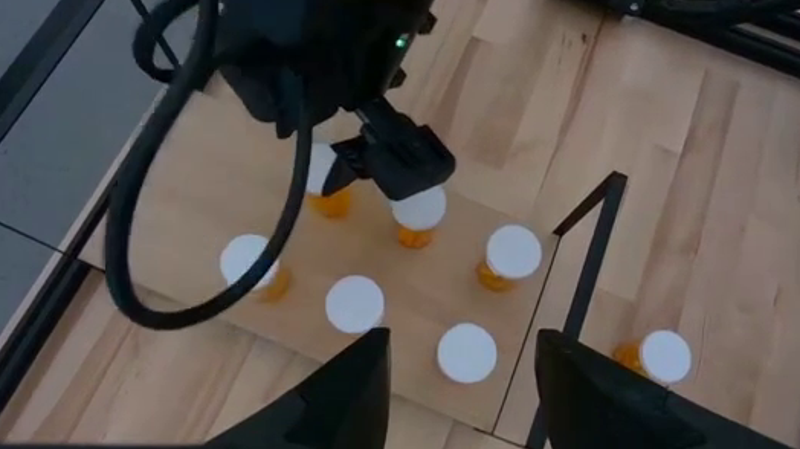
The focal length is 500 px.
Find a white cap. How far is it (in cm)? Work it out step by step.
Position in the image: (469, 348)
Opposite edges: (466, 323), (466, 382)
Apparent size = 382 - 323 = 59 px
True size ≈ 4.5 cm
Distance from the camera = focal length × true size / apparent size = 500 × 4.5 / 59 = 38.1 cm
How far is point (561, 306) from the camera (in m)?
0.511
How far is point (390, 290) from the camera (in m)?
0.457
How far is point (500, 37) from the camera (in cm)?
59.5
